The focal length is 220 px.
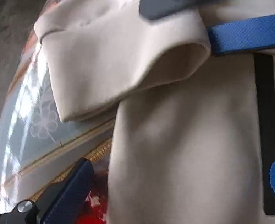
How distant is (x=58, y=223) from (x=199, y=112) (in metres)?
0.099

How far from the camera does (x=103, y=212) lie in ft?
0.367

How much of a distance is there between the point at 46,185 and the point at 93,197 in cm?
3.1

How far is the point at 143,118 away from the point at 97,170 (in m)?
0.041

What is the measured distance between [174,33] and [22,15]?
105.3cm

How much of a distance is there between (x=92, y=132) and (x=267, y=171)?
0.361 feet

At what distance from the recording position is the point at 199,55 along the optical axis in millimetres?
117

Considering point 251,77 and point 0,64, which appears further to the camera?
point 0,64

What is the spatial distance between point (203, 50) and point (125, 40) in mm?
46

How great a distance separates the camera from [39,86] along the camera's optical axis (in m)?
0.151

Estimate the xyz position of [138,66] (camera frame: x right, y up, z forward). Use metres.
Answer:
(0.000, 0.025, 0.119)

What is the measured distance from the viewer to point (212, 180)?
108 mm

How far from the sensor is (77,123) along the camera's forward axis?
0.135 metres

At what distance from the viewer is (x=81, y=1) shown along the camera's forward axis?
0.155m

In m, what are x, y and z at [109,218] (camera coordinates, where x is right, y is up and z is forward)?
(-0.016, -0.052, 0.098)

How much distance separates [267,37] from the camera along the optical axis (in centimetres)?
9.2

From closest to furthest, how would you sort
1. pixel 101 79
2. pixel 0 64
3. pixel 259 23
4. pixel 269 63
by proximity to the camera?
pixel 259 23 < pixel 101 79 < pixel 269 63 < pixel 0 64

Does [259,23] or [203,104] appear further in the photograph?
[203,104]

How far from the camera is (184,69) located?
12.3 cm

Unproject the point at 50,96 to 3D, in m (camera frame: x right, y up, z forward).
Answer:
(-0.062, 0.011, 0.145)

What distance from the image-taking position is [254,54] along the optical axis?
0.491 feet

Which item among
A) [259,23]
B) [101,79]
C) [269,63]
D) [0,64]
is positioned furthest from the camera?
[0,64]

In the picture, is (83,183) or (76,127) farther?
(76,127)
